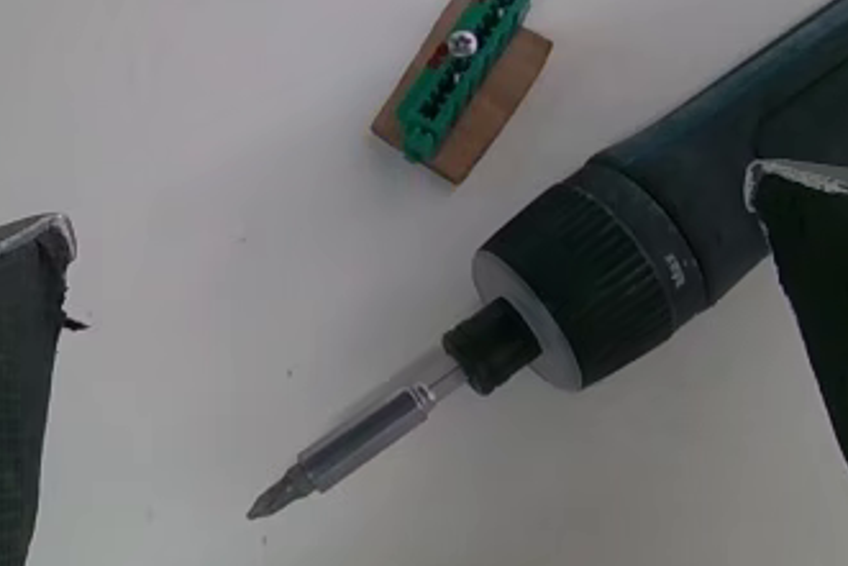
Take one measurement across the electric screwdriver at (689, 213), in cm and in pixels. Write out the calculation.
Physical size ≈ 3.3 cm
Edge pixels: (631, 136), (737, 278)
Size in the image = √((737 - 631)² + (278 - 136)²) = 177 px
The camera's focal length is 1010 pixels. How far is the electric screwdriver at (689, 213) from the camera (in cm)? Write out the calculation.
Distance from the camera = focal length · physical size / size in the image = 1010 · 3.3 / 177 = 18.8 cm
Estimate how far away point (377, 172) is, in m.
0.232
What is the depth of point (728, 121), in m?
0.196
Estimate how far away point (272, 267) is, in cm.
22.4
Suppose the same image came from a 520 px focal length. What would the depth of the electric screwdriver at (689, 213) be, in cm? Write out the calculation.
Distance from the camera = focal length · physical size / size in the image = 520 · 3.3 / 177 = 9.7 cm
